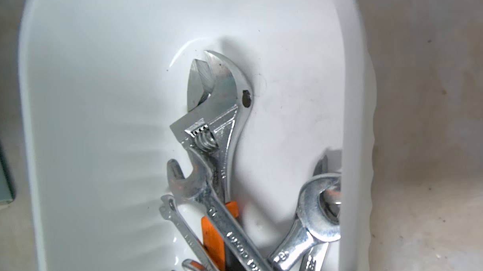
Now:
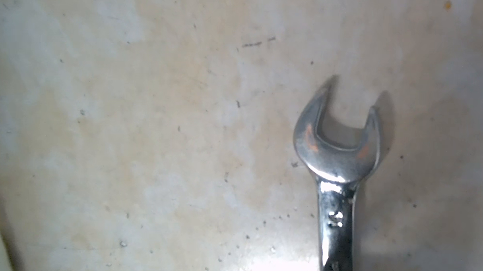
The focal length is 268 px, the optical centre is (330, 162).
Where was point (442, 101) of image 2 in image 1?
[449, 150]
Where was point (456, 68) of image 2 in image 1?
[455, 128]
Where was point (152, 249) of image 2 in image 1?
out of view
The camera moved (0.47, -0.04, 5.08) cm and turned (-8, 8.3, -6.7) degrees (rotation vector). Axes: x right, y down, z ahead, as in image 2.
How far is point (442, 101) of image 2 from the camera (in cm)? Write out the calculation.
In image 1: (449, 150)
Lens distortion: small
With the camera's turn undone = (449, 150) rotated by (8, -8.3, 6.7) degrees = (409, 125)
Parallax in x = 409 - 442 = -33 px
Pixels from centre = 409 - 330 = 79 px
Depth = (focal length × move right - pixels from centre × move ahead) / parallax = (268 × 0.47 - 79 × 5.08) / (-33) = (125.96 - 401.32) / (-33) = -275.36 / (-33) = 8.3 cm
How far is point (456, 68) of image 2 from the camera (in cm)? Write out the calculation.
In image 1: (455, 128)
Lens distortion: small, but non-square pixels can throw off triangulation
Depth ≈ 8.1 cm
